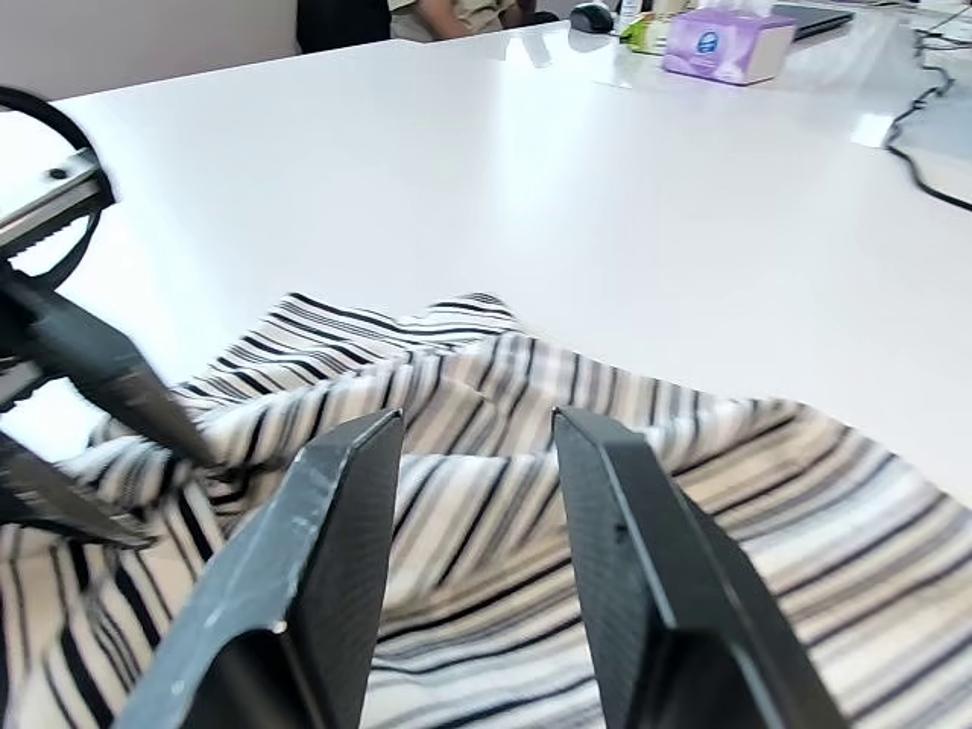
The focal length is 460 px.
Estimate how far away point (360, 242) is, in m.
0.319
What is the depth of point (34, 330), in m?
0.133
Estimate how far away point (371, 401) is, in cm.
19.0
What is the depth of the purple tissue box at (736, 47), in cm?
58.8
